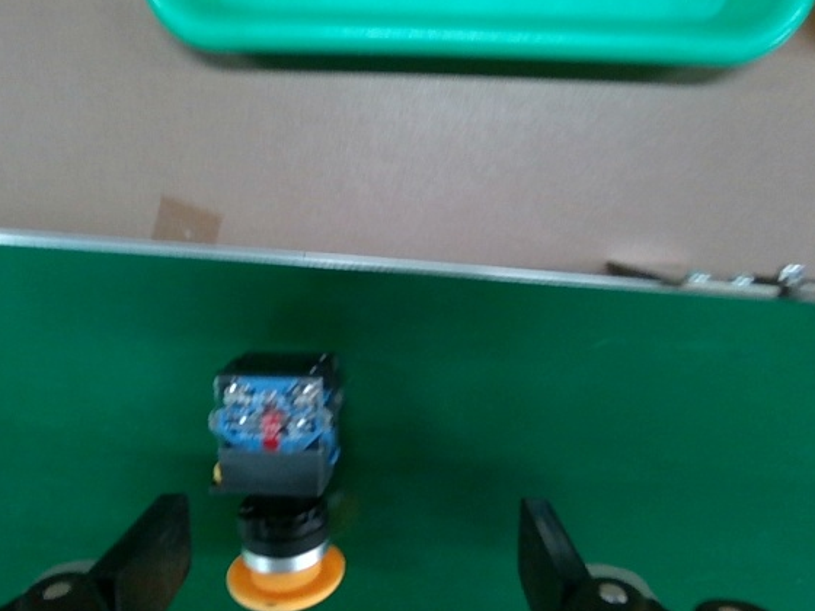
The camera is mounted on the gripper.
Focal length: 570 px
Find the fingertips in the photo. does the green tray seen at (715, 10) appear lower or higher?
higher
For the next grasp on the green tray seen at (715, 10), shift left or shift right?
right
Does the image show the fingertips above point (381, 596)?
yes
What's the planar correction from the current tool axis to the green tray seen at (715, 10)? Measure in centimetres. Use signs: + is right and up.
(14.0, 17.1)
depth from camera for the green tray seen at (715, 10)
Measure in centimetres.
22.4
